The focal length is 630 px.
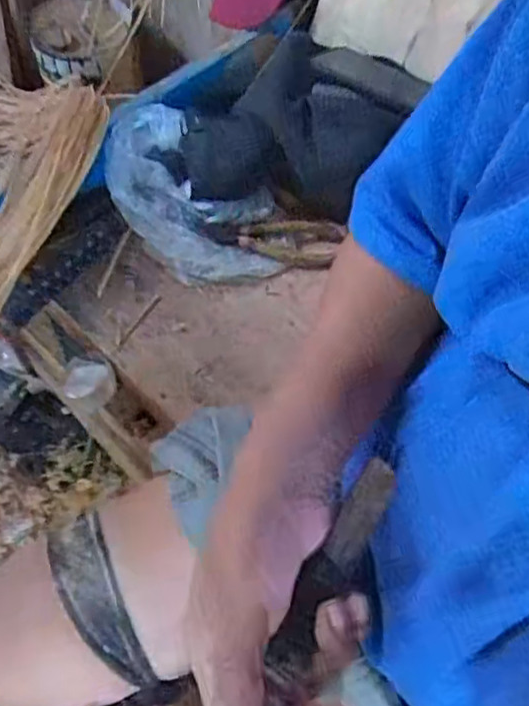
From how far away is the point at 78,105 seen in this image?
26.87 inches

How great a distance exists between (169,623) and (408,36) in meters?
0.621

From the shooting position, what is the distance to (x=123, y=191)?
0.668 m

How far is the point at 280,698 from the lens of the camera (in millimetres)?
302

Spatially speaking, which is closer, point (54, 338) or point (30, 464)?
point (54, 338)

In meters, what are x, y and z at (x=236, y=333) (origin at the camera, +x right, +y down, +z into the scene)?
(-0.029, -0.021, 0.654)

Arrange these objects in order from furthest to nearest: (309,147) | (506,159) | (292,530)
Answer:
(309,147)
(292,530)
(506,159)

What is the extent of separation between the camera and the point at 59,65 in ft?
3.017

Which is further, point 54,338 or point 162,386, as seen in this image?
point 54,338

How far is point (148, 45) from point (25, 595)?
83.5cm

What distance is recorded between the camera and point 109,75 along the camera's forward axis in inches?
38.50

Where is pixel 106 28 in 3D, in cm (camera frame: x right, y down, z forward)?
(-26.5, -54.4, 102.5)

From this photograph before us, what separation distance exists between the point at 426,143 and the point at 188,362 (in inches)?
14.25

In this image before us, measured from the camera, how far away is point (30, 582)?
0.441 metres

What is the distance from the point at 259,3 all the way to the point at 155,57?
31.0cm

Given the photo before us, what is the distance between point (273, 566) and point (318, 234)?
0.470 meters

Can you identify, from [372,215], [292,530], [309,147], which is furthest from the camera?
[309,147]

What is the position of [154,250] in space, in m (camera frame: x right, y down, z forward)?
(-0.117, -0.109, 0.667)

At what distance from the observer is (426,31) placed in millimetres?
665

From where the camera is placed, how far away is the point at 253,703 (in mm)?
278

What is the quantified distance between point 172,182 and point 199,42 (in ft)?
1.678

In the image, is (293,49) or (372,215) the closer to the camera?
(372,215)

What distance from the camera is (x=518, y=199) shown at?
0.917ft
